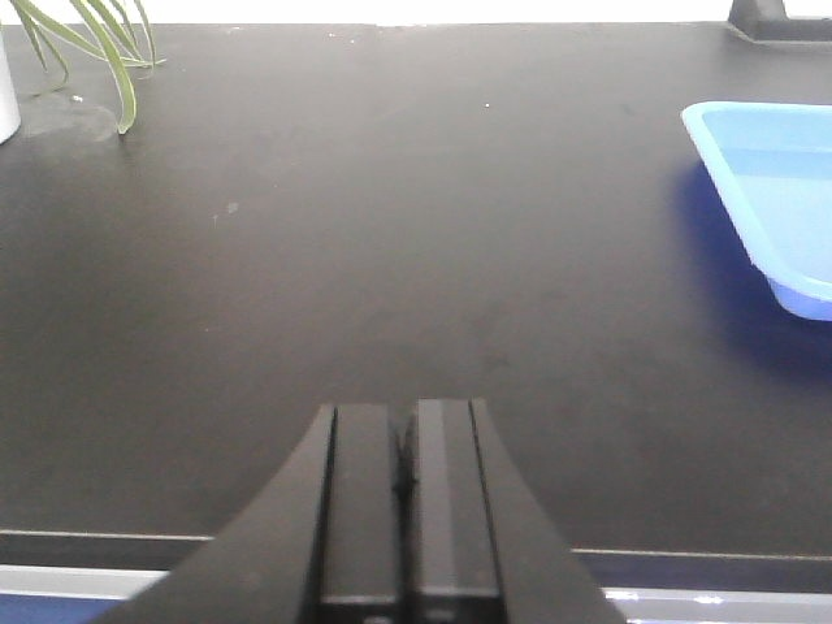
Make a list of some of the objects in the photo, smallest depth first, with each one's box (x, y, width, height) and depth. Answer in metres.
black plastic object: [95, 406, 239, 218]; 0.072 m
black plastic object: [411, 400, 93, 224]; 0.076 m
black plastic object: [320, 406, 82, 218]; 0.079 m
blue plastic tray: [681, 101, 151, 220]; 0.473 m
black plastic object: [729, 0, 103, 42]; 0.719 m

